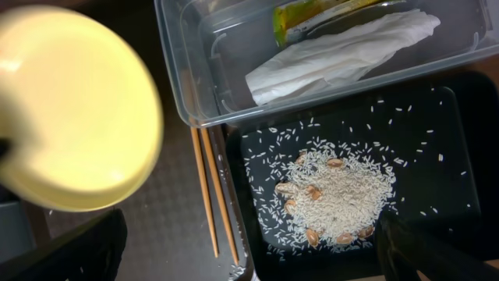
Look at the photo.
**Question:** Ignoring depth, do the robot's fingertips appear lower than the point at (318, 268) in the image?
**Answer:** No.

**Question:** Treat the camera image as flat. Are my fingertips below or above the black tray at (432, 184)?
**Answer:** The fingertips appear below the black tray at (432, 184) in the camera image.

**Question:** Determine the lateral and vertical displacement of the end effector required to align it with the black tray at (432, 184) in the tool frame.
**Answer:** The gripper should go 20.8 centimetres to the right and 9.3 centimetres down.

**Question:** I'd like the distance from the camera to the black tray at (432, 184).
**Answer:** The depth is 28.4 centimetres.

